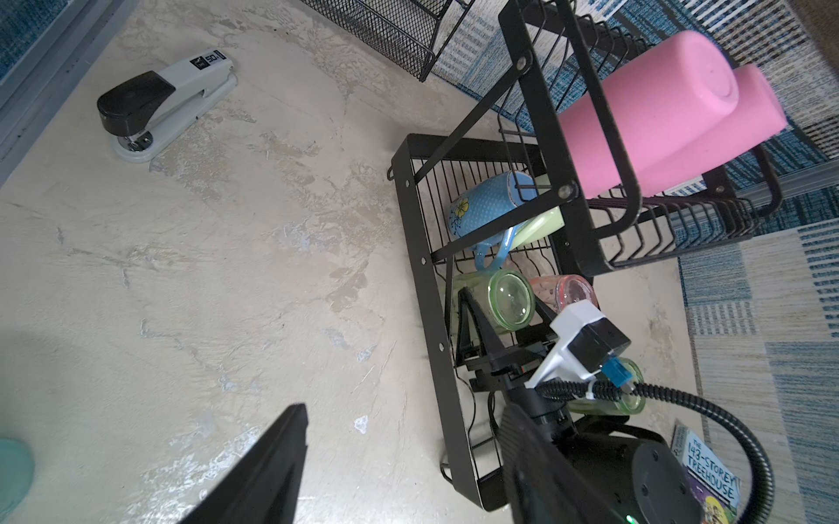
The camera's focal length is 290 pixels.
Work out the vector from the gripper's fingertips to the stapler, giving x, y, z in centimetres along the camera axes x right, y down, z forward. (-24.0, -18.6, 18.6)
